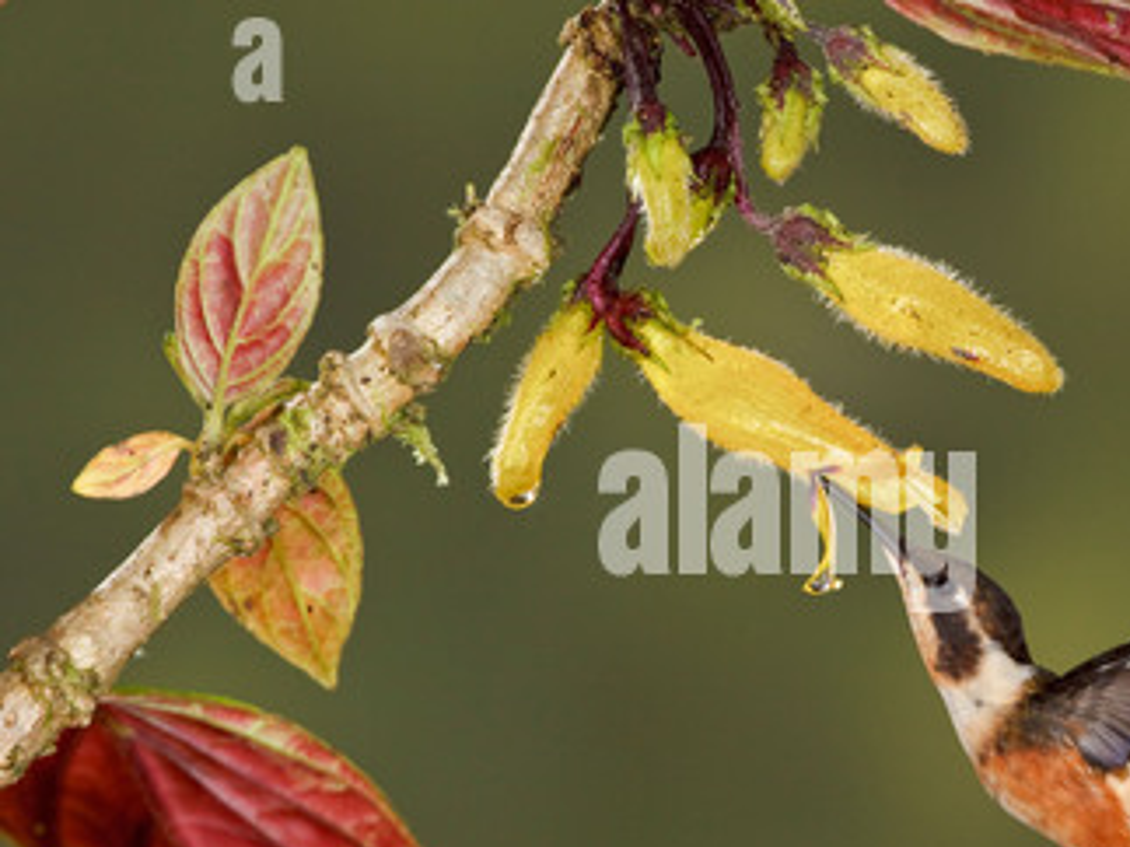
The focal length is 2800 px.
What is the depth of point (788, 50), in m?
0.31
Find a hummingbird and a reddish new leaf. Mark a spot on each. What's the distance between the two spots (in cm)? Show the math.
Hummingbird: pixel (1079, 715), depth ≈ 34.0 cm
Reddish new leaf: pixel (250, 285), depth ≈ 32.9 cm
Gap in the image plane ≈ 11.1 cm
Depth gap = 34.0 - 32.9 = 1.1 cm
Distance = sqrt(gap in the image plane^2 + depth gap^2) = sqrt(11.1^2 + 1.1^2) = 11.2 cm
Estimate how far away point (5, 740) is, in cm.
31.9
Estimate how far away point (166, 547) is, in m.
0.32
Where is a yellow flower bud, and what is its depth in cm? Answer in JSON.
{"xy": [785, 421], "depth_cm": 31.4}
